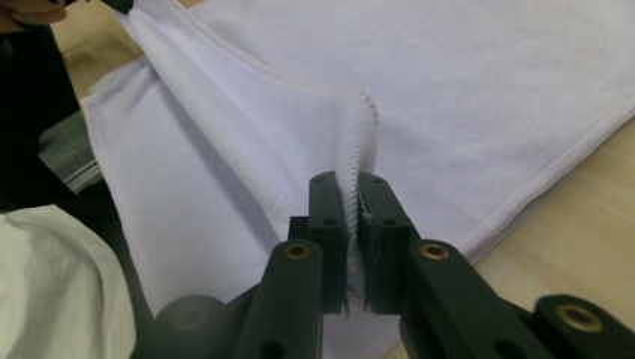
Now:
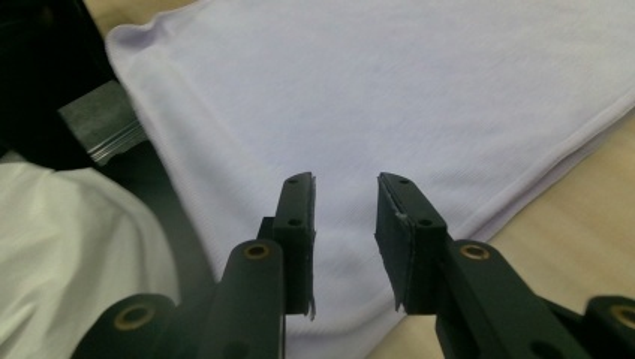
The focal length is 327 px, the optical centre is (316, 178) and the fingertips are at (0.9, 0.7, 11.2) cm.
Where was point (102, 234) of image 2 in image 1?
[54, 288]
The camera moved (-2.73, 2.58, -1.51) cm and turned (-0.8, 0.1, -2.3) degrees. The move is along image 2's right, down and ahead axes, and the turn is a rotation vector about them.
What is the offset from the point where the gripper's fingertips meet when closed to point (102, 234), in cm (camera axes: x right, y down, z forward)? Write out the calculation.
In image 1: (54, 288)
Lens distortion: small
Without the rotation = (54, 288) rotated by (0.8, -0.1, 2.3) degrees = (50, 273)
Shift in x = 50 - 102 = -52 px
Pixels from centre = 50 - 316 = -266 px
Depth = (focal length * move right - pixels from centre * move ahead) / shift = (327 * (-2.73) - (-266) * (-1.51)) / (-52) = (-892.71 - 401.66) / (-52) = -1294.37 / (-52) = 24.9 cm
Right of the camera ~ -16.5 cm
Down from the camera ~ 4.3 cm
Offset = (right, down, depth) - fingertips = (-16.5, 4.3, 24.9) - (0.9, 0.7, 11.2) = (-17.4, 3.6, 13.7) cm
Is that point where the fingertips would close? no
